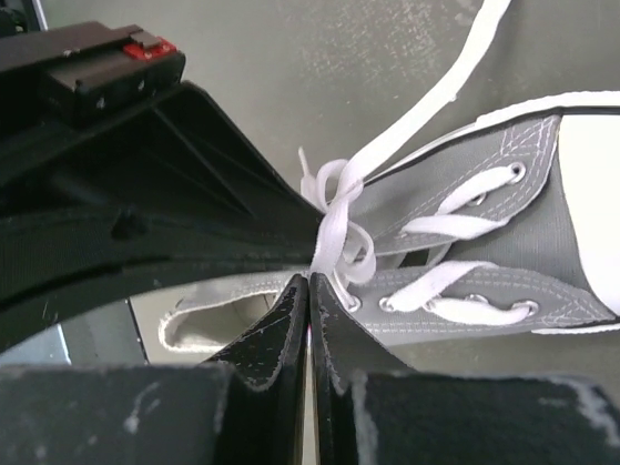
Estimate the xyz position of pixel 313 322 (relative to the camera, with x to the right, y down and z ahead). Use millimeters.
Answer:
(1, 22, 105)

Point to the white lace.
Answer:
[337,228]

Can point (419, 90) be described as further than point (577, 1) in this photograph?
Yes

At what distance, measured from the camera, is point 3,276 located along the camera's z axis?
0.308ft

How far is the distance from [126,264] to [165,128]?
0.144 feet

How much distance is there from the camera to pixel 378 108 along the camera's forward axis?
22.5 cm

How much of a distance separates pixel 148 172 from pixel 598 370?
0.20 meters

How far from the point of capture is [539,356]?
0.636 feet

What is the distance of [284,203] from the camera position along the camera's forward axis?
0.520 feet

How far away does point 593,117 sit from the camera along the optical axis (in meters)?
0.14

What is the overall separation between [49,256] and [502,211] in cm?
14.0

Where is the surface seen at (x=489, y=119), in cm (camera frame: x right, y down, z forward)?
(7.3, -4.6, 17.5)

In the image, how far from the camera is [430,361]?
22.4cm

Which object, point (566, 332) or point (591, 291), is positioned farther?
point (566, 332)

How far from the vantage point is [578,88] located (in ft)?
0.57

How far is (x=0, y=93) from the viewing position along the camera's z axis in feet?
0.33

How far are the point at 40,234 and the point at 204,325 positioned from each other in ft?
0.47

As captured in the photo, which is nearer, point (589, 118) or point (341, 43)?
point (589, 118)
